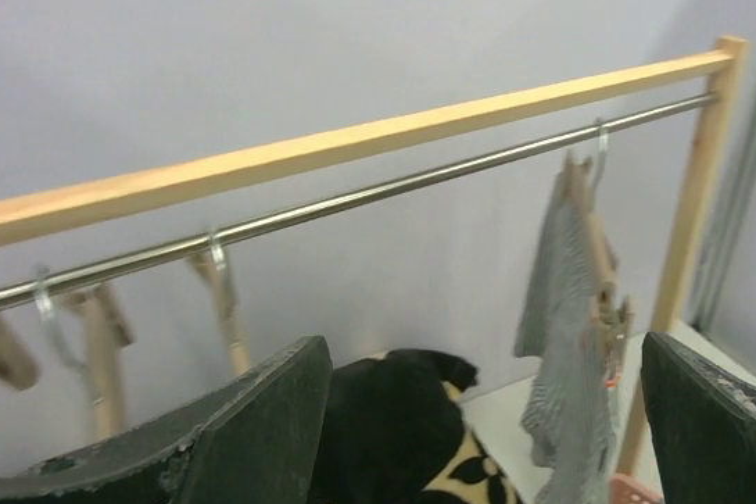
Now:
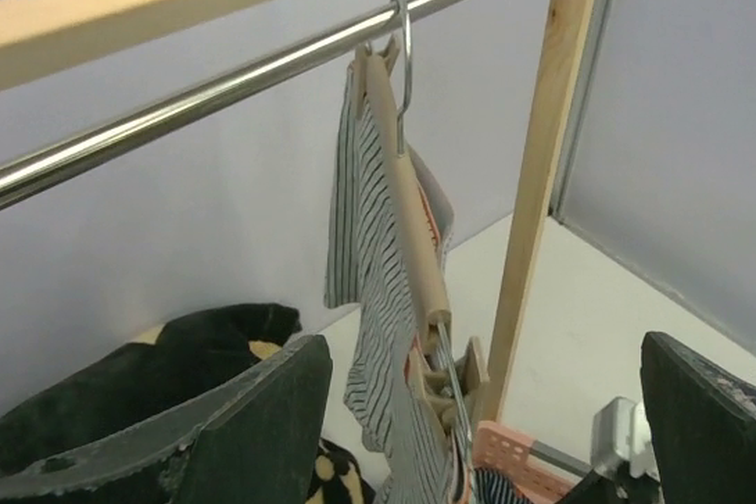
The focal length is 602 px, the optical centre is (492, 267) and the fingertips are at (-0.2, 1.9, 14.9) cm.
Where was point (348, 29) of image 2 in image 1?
[562, 136]
